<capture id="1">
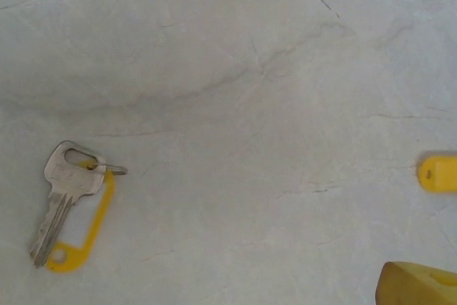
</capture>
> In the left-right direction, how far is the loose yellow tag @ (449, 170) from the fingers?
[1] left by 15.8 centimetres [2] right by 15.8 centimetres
[2]
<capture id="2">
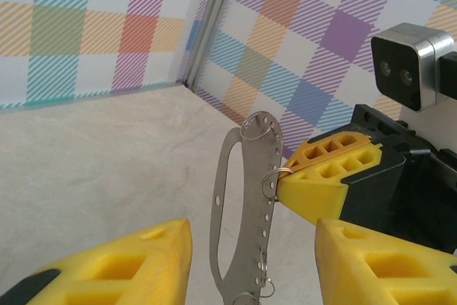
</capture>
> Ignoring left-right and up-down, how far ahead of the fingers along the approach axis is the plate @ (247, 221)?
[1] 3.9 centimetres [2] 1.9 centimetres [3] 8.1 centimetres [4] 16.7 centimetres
[3]
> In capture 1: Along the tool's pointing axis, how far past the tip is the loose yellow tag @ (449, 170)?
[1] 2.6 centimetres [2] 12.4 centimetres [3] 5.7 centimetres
[2]
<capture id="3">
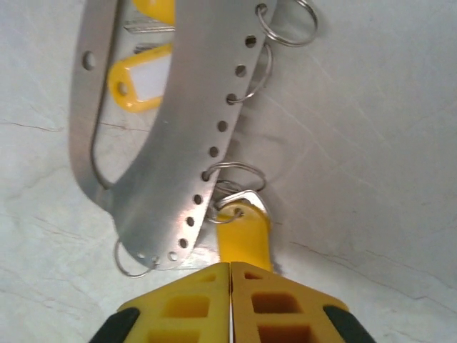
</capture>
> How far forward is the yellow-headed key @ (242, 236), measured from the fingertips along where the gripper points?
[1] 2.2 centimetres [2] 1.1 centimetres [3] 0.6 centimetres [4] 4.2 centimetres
[1]
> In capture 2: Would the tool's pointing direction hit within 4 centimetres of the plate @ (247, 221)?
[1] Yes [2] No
[2]
